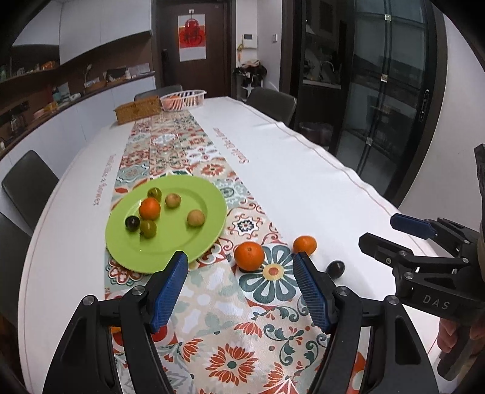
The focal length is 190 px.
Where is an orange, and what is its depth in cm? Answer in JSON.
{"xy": [249, 256], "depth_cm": 22.5}
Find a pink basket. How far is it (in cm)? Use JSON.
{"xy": [182, 98], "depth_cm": 82.6}
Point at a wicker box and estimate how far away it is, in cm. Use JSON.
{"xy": [137, 110], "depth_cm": 78.7}
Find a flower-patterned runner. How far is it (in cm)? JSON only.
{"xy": [212, 303], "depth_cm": 20.8}
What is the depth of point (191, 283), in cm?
22.7
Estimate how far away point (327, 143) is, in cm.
213.3
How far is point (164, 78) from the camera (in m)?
1.738
